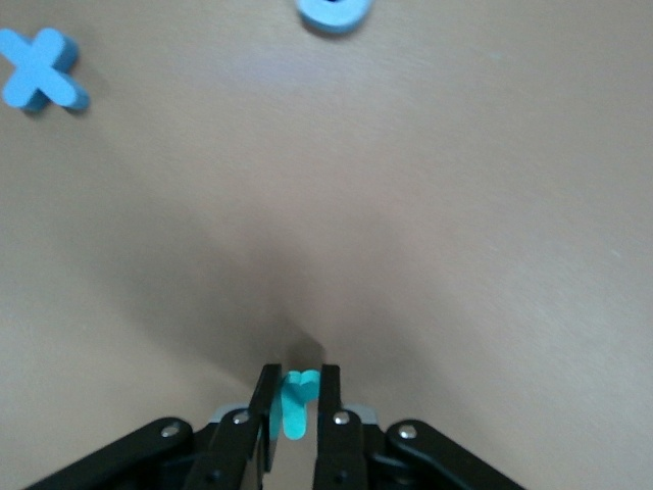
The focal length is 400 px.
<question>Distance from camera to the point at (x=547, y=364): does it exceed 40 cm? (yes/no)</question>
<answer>No.</answer>
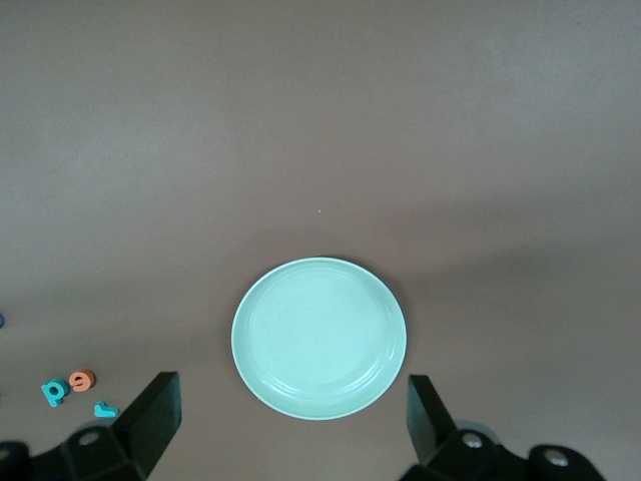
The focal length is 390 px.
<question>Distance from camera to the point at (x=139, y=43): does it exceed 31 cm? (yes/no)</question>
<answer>Yes.</answer>
